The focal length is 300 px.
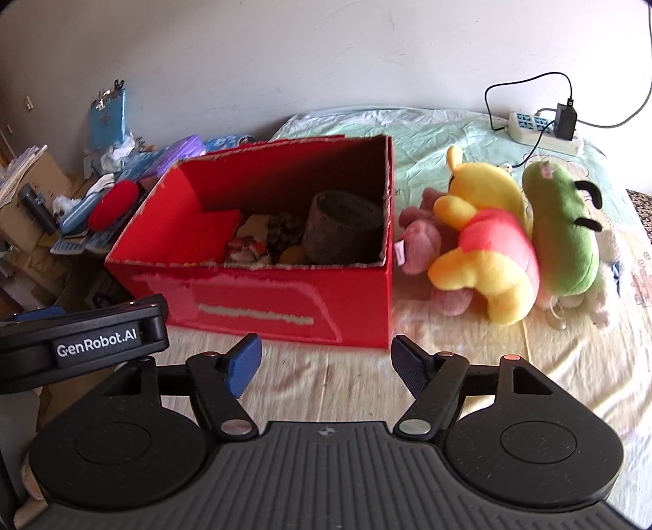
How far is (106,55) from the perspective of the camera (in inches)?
24.56

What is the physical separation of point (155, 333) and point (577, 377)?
14.34 inches

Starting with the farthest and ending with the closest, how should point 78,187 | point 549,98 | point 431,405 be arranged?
point 78,187, point 549,98, point 431,405

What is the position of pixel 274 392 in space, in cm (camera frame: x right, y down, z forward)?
(-5.4, 12.9, 28.6)

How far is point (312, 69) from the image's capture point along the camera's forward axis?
615mm

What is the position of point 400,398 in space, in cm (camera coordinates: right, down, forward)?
(6.9, 12.6, 26.3)

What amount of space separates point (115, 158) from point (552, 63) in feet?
4.145

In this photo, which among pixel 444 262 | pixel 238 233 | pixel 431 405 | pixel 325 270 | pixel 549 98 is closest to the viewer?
pixel 431 405

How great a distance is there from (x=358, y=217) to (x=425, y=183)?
0.162 metres

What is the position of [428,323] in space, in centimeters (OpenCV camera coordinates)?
(10.6, 6.2, 30.8)

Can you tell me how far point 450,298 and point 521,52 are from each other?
22.92 inches

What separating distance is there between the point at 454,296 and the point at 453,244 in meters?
0.052

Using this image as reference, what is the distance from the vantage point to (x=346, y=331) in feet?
0.903

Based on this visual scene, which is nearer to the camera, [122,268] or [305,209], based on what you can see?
[122,268]

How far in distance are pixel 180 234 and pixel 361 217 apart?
10.04 inches

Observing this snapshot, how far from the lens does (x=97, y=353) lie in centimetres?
7.4

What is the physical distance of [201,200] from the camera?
43.6 cm

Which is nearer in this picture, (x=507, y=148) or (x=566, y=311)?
(x=566, y=311)

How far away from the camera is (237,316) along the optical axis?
28.7 centimetres

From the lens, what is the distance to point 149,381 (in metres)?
0.069

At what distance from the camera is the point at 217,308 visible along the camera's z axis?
0.922ft

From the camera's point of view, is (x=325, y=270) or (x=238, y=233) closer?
(x=325, y=270)

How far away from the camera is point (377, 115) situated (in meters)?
0.626
